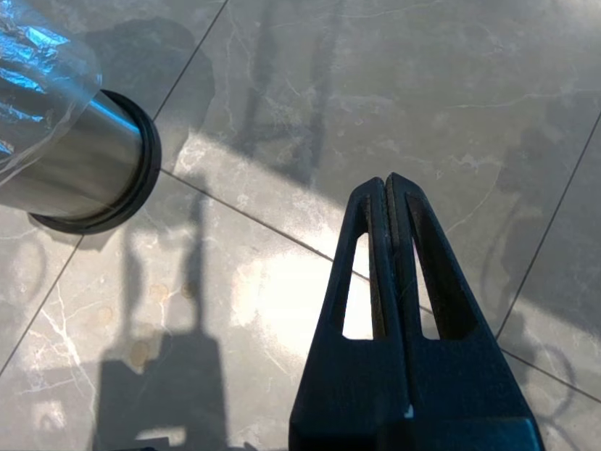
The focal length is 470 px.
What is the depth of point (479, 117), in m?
0.666
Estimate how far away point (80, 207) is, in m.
0.623
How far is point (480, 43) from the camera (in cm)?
68.7
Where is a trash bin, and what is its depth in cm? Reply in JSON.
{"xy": [9, 135], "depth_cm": 42.8}
